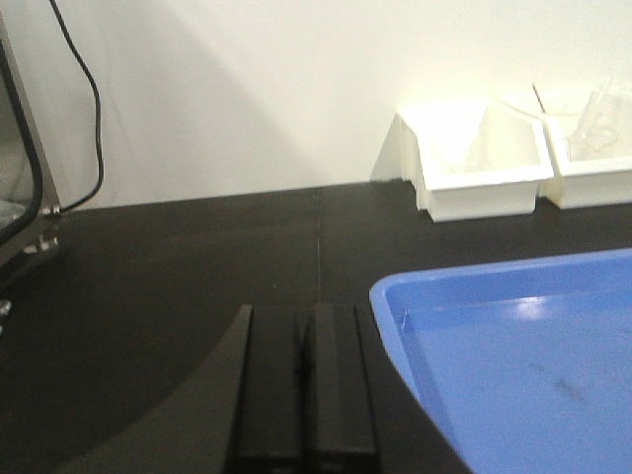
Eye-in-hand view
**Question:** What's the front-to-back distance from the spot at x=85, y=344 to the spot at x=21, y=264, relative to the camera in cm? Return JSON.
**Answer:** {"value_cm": 21.0}

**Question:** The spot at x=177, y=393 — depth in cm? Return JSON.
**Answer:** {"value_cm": 8.0}

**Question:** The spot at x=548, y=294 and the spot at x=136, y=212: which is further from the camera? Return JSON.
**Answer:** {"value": "spot at x=136, y=212"}

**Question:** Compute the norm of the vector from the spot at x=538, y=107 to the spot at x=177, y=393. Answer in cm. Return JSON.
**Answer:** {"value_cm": 78.1}

